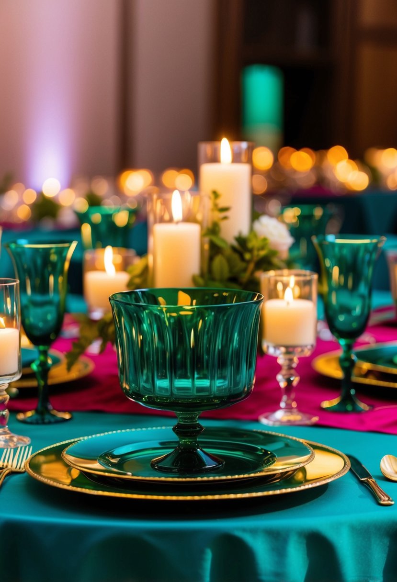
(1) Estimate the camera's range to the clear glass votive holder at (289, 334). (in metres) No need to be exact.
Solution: 1.7 m.
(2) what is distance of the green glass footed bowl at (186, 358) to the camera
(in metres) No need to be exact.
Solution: 1.3 m.
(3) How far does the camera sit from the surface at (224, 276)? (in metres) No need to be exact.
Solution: 1.8 m.
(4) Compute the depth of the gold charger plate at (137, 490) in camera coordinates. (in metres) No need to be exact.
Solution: 1.3 m.
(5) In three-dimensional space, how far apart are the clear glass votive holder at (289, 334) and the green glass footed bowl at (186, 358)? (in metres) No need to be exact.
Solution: 0.4 m.
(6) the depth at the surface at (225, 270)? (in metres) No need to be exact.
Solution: 1.8 m.
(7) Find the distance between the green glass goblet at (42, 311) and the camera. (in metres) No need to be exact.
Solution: 1.7 m.
